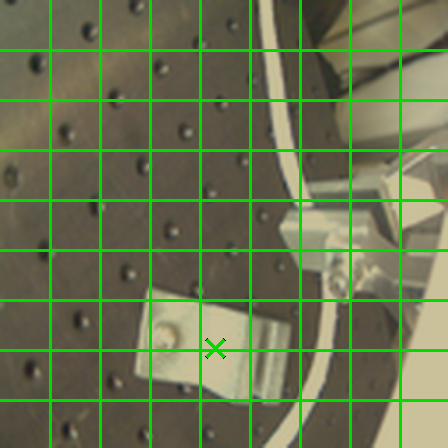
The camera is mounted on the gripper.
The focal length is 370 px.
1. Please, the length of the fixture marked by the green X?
65 mm
